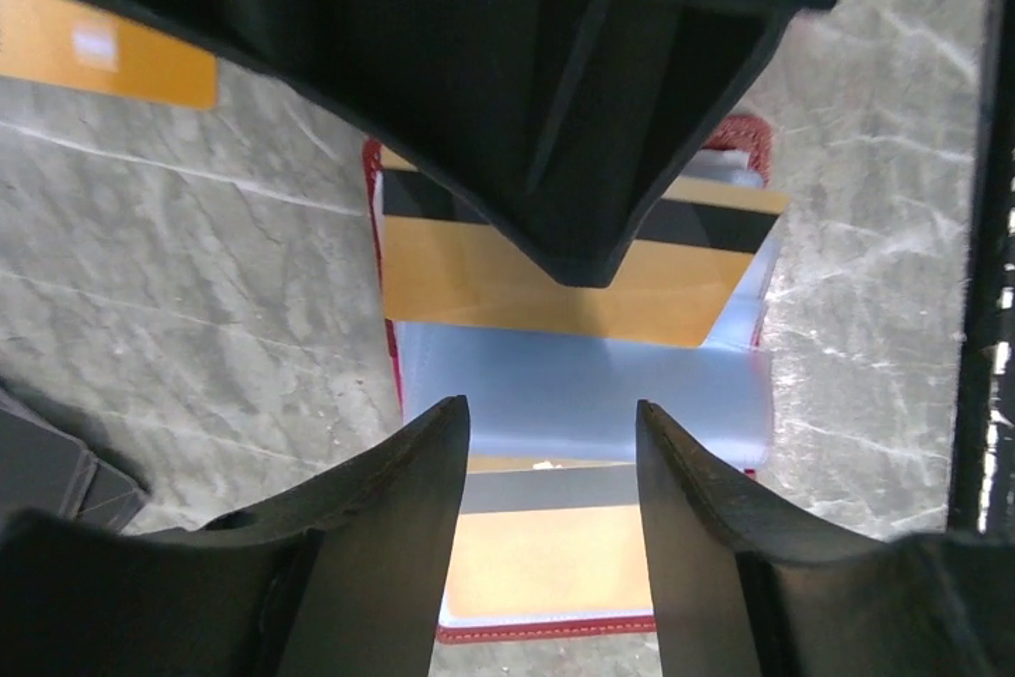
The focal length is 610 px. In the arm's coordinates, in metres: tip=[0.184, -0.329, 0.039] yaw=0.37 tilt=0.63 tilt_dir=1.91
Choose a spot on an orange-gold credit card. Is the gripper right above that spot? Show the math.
Orange-gold credit card: at (52, 41)
Where the gripper would land: (552, 394)
Error right in the image ≈ -0.118 m
Error up in the image ≈ 0.085 m
Image right, in the arm's axes = (cos(yaw), sin(yaw)) = (cos(0.37), sin(0.37)) = (0.932, 0.362)
Image up, in the arm's axes = (-sin(yaw), cos(yaw)) = (-0.362, 0.932)
Move = error right × image right + error up × image up = -0.118 × (0.932, 0.362) + 0.085 × (-0.362, 0.932) = (-0.141, 0.037) m
Target = tip + move = (0.184, -0.329) + (-0.141, 0.037) = (0.043, -0.292) m
Length of the move = √((-0.141)² + 0.037²) = 0.146 m
Lined up (within 0.02 m)? 0.146 ≥ 0.02, so no
